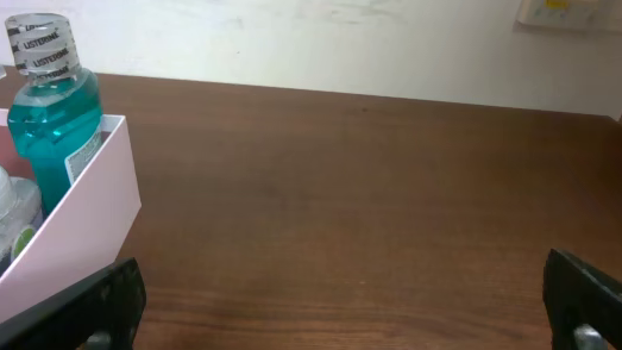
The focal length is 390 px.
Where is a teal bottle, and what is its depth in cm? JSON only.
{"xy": [55, 112], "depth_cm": 23.2}
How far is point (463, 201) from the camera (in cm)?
41.4
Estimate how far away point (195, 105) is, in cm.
53.9
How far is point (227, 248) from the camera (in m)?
0.32
